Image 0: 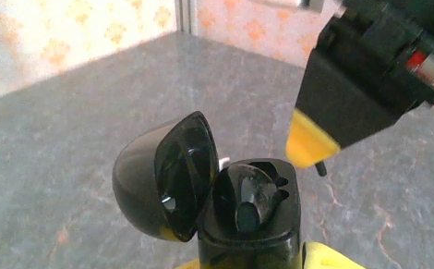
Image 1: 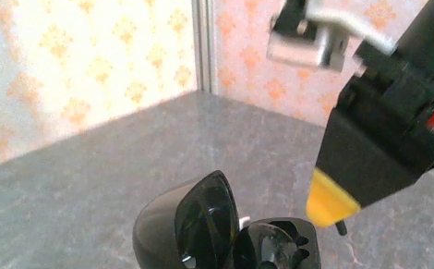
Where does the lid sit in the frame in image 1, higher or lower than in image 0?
lower
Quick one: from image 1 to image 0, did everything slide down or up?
up
